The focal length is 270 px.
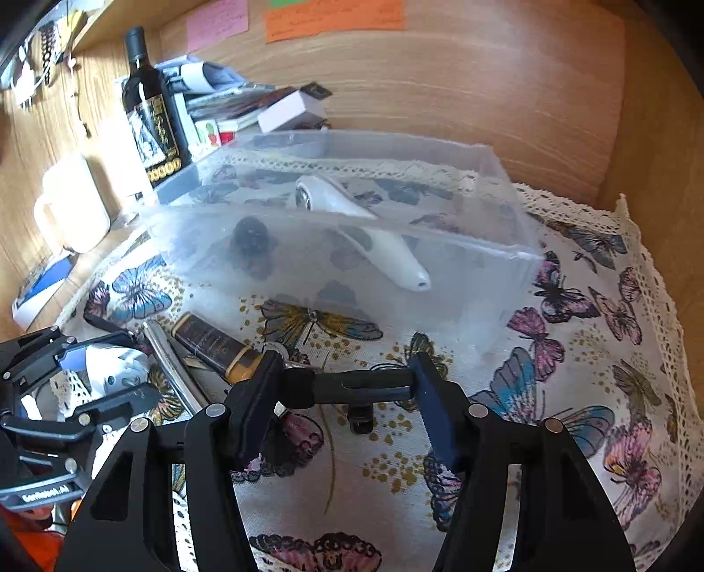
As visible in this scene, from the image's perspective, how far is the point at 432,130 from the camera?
31.0 cm

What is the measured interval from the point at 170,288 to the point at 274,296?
3.90 inches

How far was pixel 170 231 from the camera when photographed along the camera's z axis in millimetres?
156

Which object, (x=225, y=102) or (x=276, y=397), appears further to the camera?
(x=225, y=102)

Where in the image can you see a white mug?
[75, 207]

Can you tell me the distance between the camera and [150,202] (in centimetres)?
16.1

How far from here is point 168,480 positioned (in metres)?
0.052

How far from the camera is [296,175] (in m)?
0.315

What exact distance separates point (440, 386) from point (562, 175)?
0.384 meters

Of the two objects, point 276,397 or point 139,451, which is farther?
point 276,397

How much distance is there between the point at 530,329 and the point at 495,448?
127mm

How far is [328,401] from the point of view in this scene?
10.7 cm

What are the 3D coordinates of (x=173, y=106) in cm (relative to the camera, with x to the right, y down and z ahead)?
(-22.9, -24.7, 24.4)

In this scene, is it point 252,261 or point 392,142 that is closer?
point 252,261

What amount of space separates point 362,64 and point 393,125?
0.102 m

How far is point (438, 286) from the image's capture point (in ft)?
0.405

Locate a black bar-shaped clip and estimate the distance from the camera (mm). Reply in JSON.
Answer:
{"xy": [361, 387], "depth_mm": 106}

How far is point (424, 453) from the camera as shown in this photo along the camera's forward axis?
0.108 meters

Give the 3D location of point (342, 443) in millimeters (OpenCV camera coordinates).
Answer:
(-1, 72, 115)
